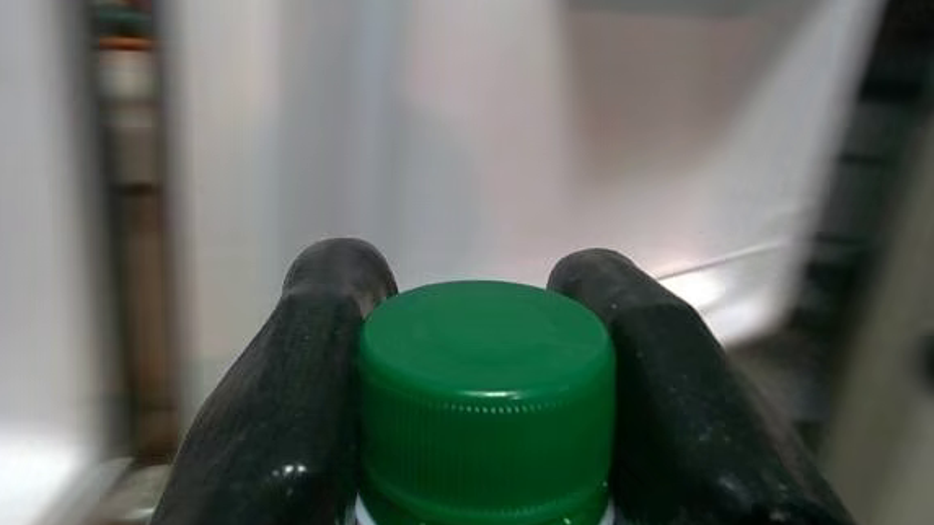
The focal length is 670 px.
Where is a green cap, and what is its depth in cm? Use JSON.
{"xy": [488, 385], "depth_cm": 6.1}
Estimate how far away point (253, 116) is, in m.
0.230
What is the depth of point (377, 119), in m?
0.277
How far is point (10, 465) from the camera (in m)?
0.297
